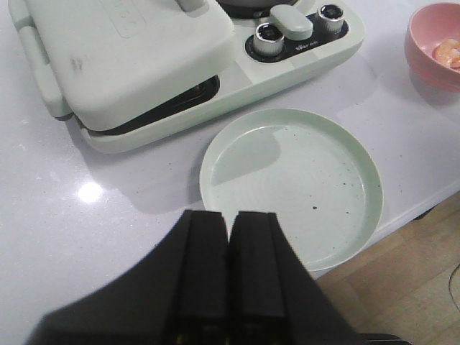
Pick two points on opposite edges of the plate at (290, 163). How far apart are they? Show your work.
True size ≈ 18.4 cm
Edge pixels: (213, 140), (377, 224)
Size in the image = √((377 - 213)² + (224 - 140)²) = 184 px
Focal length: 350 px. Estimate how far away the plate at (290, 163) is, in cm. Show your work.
Distance = focal length × true size / size in the image = 350 × 18.4 / 184 = 35.0 cm
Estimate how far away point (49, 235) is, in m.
0.341
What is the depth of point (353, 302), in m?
1.074
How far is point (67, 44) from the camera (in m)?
0.327
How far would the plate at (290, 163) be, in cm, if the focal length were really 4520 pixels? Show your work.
Distance = focal length × true size / size in the image = 4520 × 18.4 / 184 = 452.0 cm
